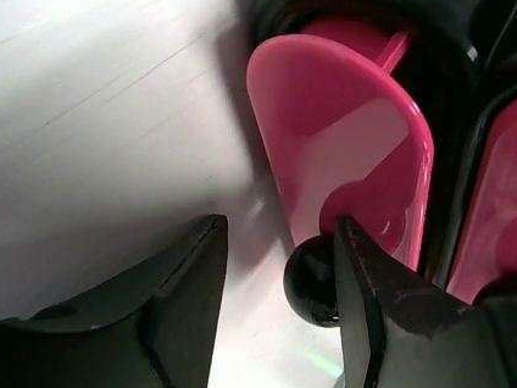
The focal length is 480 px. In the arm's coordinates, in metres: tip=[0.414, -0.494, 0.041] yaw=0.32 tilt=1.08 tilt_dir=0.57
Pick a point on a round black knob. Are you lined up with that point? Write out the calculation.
Round black knob: at (309, 275)
Going straight down, the gripper lands at: (234, 206)
Error right in the picture ≈ -0.004 m
Error up in the picture ≈ -0.012 m
Picture right, in the arm's axes = (cos(yaw), sin(yaw)) = (cos(0.32), sin(0.32)) = (0.949, 0.315)
Picture up, in the arm's axes = (-sin(yaw), cos(yaw)) = (-0.315, 0.949)
Move = error right * picture right + error up * picture up = -0.004 * (0.949, 0.315) + (-0.012) * (-0.315, 0.949) = (0.000, -0.013) m
New position = tip + move = (0.414, -0.494) + (0.000, -0.013) = (0.414, -0.507) m
Length of the move = sqrt(0.000^2 + (-0.013)^2) = 0.013 m
Lined up (within 0.02 m)? 0.013 < 0.02, so yes
